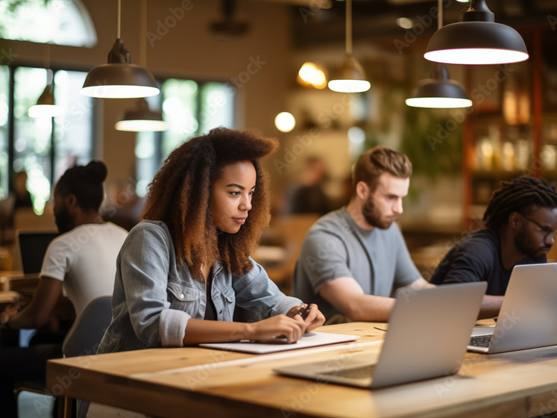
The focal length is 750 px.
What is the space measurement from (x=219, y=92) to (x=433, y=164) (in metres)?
4.14

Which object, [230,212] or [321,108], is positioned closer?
[230,212]

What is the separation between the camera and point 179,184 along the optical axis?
210 centimetres

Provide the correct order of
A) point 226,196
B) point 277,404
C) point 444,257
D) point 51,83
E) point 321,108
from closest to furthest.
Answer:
point 277,404, point 226,196, point 444,257, point 51,83, point 321,108

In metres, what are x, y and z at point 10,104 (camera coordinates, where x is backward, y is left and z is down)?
(-9.40, 3.37, -1.31)

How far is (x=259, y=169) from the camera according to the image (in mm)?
2298

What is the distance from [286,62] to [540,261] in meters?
9.19

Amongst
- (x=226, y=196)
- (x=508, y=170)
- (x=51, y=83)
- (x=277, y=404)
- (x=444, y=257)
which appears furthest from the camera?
(x=508, y=170)

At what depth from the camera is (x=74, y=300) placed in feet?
9.86

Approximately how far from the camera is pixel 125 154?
33.0 feet

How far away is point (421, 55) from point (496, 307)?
5704mm

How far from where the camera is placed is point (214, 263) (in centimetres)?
216

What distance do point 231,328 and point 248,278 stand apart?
404 mm

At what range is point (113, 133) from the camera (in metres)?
9.96

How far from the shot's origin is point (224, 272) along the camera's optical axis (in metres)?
2.21

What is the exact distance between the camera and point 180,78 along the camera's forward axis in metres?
10.7

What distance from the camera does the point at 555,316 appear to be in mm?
1941

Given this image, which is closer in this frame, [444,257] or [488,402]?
[488,402]

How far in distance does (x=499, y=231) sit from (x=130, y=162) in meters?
7.80

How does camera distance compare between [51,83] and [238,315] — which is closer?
[238,315]

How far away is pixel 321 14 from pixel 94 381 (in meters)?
9.31

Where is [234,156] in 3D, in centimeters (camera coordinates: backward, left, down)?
(-213, 12, -15)

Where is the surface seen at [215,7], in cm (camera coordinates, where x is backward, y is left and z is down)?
(-1088, 92, -292)
